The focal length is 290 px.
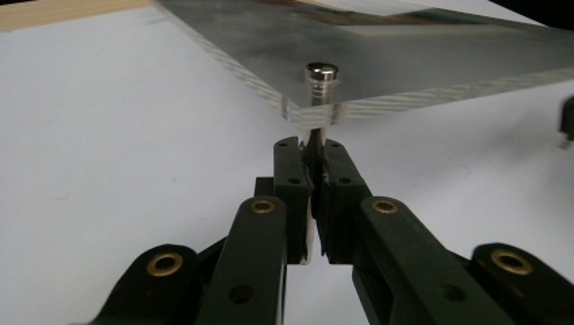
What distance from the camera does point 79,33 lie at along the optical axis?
27.9 centimetres

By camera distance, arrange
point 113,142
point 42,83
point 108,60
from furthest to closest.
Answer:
point 108,60, point 42,83, point 113,142

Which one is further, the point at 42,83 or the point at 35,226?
the point at 42,83

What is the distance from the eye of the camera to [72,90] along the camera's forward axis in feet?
0.76

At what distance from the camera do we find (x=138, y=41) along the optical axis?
282mm

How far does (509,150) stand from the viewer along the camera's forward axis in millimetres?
250

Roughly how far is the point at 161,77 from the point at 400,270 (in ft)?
0.83

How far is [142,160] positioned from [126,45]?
14.5 centimetres

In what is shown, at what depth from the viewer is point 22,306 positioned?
0.14 m

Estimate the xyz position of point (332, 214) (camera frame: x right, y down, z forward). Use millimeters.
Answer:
(13, 15, 82)

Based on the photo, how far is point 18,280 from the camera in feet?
0.47

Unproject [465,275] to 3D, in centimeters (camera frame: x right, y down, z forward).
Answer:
(3.2, 2.0, 5.2)

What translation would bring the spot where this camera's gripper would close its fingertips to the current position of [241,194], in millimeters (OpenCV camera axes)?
(-39, 18, 78)

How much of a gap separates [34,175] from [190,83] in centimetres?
12.8

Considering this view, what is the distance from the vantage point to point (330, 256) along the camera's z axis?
0.280ft

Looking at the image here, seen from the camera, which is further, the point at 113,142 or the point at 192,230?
the point at 113,142

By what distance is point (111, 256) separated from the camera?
0.509ft

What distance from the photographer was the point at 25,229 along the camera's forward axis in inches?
6.23

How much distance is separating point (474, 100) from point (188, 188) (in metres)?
0.28

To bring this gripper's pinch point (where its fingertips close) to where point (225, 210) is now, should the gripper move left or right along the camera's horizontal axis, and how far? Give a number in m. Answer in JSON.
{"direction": "left", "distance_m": 0.048}

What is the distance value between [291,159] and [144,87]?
0.20 m

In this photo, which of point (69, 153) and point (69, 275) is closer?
point (69, 275)

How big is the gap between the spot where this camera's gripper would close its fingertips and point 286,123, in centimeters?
12.8

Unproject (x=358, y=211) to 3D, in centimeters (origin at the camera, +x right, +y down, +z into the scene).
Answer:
(1.9, 1.3, 7.8)

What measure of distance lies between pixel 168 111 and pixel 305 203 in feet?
0.60

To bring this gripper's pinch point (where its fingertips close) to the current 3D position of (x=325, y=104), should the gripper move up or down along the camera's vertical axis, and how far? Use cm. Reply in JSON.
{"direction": "up", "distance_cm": 1.9}

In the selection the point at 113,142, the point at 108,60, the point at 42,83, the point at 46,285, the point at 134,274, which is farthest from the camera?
the point at 108,60
